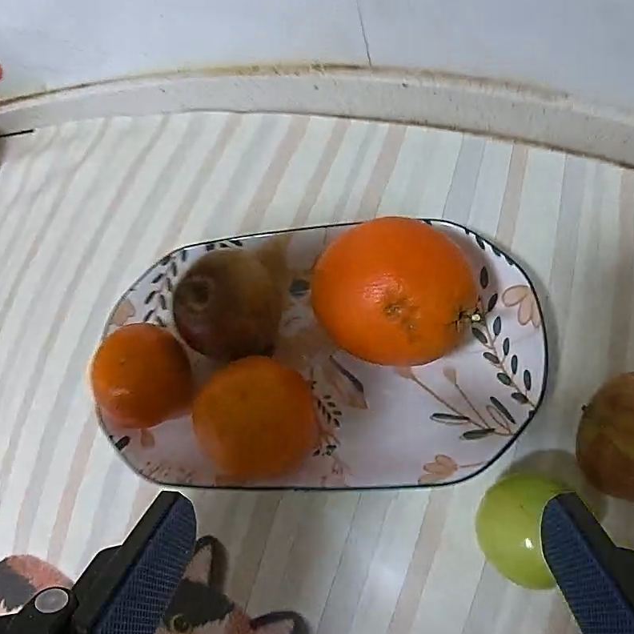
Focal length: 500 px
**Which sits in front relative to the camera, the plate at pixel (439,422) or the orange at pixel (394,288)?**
the orange

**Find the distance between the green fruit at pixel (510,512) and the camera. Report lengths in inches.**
8.6in

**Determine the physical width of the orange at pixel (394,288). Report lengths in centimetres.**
8.2cm

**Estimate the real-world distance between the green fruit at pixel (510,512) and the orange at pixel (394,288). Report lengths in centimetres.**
11.8cm

